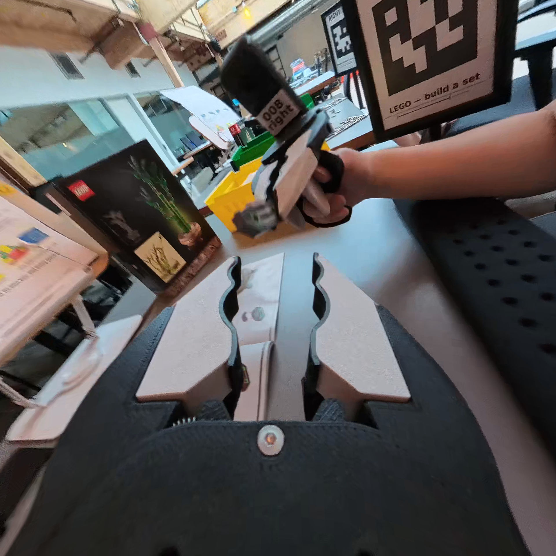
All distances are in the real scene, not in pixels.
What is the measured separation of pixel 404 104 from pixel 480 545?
2.266 feet

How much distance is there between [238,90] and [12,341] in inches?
15.78

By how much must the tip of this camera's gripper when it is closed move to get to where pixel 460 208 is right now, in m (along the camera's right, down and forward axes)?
(0.228, -0.072, 0.138)

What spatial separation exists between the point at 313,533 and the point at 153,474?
3.1 centimetres

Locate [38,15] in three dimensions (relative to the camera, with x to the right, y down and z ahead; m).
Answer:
(-3.901, -4.274, 3.798)

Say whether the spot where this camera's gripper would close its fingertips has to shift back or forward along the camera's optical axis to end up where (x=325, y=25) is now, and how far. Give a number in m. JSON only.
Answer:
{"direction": "forward", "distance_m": 1.211}

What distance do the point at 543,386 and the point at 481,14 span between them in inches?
22.72

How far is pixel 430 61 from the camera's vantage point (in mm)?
450

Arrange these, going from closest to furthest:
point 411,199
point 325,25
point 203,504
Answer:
point 203,504 < point 411,199 < point 325,25

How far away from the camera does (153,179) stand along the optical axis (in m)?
0.463

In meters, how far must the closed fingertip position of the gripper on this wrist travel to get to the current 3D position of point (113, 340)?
0.475

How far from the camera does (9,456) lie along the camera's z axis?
345 mm

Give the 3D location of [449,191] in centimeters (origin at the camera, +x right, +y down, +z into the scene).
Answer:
(21.5, -10.9, 29.3)

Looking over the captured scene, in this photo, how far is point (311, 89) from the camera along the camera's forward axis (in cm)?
157.0

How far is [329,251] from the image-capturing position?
379 millimetres

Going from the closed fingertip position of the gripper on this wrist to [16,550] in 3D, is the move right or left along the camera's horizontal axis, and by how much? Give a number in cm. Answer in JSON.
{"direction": "left", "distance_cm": 4.4}

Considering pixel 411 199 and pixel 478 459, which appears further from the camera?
pixel 411 199

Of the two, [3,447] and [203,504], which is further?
[3,447]

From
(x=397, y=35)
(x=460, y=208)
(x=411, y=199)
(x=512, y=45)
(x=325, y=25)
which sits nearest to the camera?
(x=460, y=208)

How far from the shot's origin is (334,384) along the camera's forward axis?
0.219 feet

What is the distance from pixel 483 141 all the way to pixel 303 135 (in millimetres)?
227

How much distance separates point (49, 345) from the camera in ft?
5.107

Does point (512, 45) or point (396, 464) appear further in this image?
point (512, 45)

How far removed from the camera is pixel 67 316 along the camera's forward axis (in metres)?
1.652

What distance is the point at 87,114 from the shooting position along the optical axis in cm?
467.0

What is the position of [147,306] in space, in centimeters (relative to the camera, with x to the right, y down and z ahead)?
(-29.0, 6.3, 51.8)

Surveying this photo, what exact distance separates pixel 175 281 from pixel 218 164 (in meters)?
5.041
